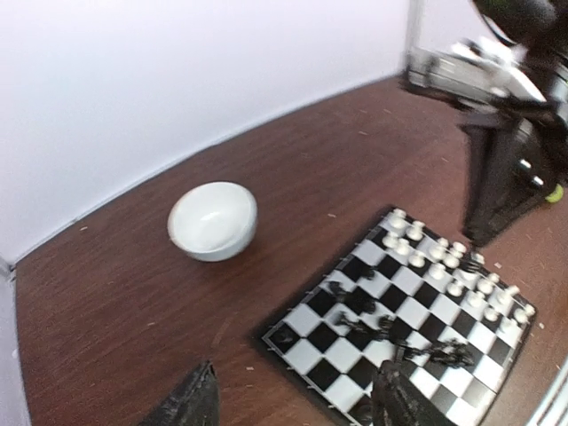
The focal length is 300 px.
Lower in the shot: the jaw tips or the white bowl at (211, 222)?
the jaw tips
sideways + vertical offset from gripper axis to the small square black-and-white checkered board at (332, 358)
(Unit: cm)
4.2 cm to the right, 18.2 cm down
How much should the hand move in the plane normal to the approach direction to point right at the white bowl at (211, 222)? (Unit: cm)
12.5 cm to the left, 9.4 cm down
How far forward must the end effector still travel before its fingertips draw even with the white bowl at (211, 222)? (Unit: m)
0.333 m
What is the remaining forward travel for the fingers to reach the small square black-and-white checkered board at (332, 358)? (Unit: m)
0.157 m
